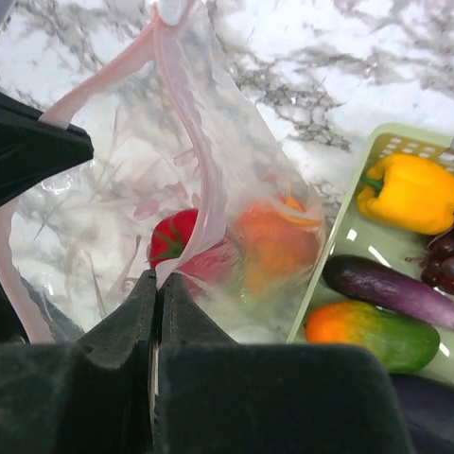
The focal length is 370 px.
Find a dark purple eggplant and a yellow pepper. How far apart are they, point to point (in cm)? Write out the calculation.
Dark purple eggplant: at (359, 278), depth ≈ 37.0 cm
Yellow pepper: at (411, 194), depth ≈ 33.8 cm
Difference in the image plane ≈ 8.8 cm
Depth difference = 37.0 - 33.8 = 3.2 cm
Total distance = sqrt(difference in the image plane^2 + depth difference^2) = sqrt(8.8^2 + 3.2^2) = 9.4 cm
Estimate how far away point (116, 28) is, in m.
0.525
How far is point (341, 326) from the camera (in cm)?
36.0
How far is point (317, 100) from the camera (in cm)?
43.7
